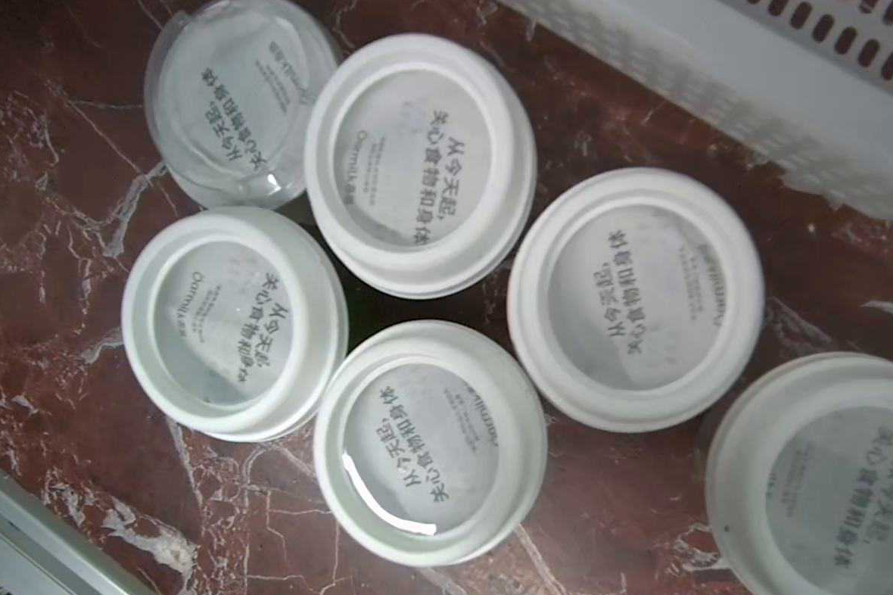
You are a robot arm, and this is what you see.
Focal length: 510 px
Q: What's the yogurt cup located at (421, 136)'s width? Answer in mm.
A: 68
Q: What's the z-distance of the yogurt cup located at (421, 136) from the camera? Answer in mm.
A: 157
